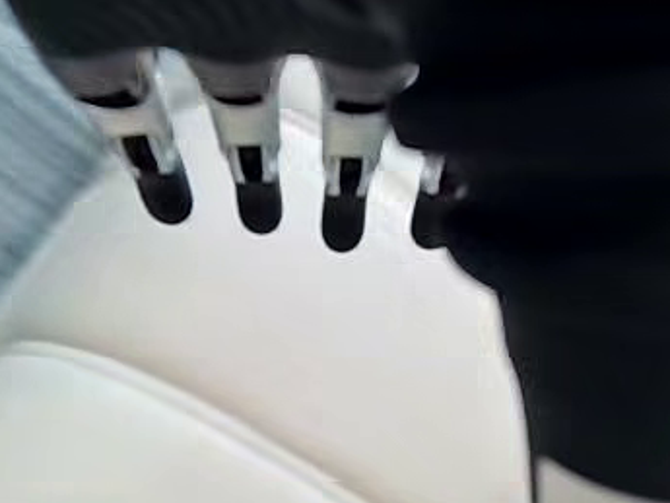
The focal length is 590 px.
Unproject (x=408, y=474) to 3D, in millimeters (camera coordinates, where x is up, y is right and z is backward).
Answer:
(-131, 43, -328)

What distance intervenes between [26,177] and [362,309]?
1.519 feet

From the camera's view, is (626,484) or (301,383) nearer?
(626,484)

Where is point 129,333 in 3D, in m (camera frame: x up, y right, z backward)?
(-0.039, -0.098, -0.277)

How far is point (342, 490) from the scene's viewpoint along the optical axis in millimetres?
295

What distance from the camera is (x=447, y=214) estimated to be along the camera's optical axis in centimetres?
6.7

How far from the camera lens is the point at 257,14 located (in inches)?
2.89

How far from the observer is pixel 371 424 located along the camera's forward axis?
12.60 inches

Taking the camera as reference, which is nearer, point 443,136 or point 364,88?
point 443,136

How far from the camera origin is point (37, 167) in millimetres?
646

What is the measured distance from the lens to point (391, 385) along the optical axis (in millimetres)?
336

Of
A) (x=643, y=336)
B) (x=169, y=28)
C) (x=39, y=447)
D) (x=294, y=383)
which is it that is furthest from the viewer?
(x=294, y=383)

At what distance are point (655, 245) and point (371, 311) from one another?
0.956ft

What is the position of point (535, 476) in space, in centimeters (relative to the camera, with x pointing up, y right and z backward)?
(-3.1, 2.8, -7.8)

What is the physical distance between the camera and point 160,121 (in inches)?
5.26

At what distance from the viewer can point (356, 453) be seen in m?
0.308

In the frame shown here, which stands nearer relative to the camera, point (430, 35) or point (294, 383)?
point (430, 35)

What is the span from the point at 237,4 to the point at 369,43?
0.016 m

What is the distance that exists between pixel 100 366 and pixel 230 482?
81 millimetres

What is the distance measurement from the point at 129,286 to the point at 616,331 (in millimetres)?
268

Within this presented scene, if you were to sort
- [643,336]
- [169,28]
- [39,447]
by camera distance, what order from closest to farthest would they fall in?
[643,336], [169,28], [39,447]

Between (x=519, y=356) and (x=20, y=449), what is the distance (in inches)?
9.56

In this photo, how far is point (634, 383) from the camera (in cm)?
6.0
